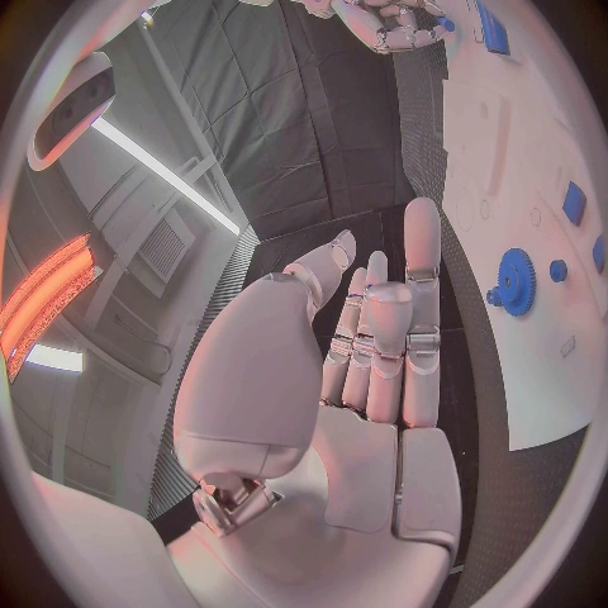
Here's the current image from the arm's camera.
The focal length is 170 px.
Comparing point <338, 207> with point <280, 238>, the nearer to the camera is point <338, 207>.
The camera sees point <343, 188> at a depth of 1.10 m.
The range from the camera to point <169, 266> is 1.58 m.
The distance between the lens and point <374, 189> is 1.06 m.
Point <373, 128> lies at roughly 0.79 m from the camera.
